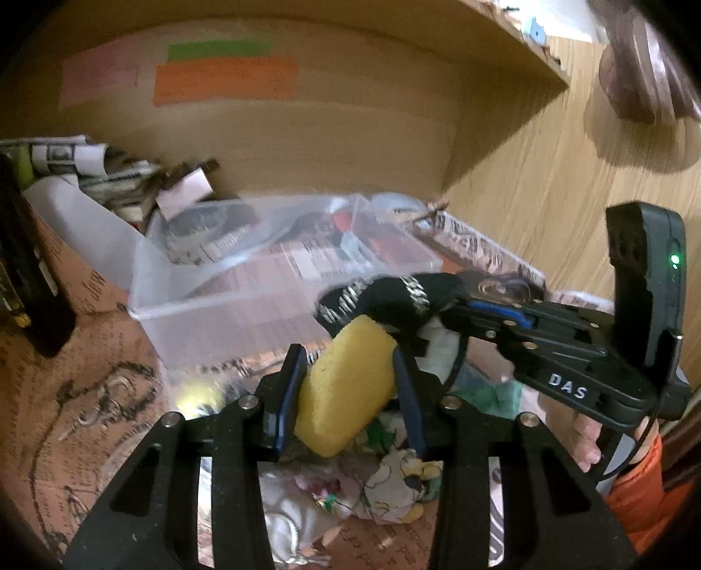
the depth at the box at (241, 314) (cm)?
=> 17.1
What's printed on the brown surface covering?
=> It has dark, script-like writing printed on it.
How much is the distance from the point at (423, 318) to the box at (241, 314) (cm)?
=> 11.7
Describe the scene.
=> A black gripper holds a yellow, spongy-looking object over a cluttered surface with a brown, text-printed covering. Behind it are a clear plastic bin, crumpled papers and wooden panels with coloured strips of paper. On the right, a hand with an orange sleeve is by another black device.
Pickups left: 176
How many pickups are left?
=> 176 pickups
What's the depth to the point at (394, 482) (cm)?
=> 11.0
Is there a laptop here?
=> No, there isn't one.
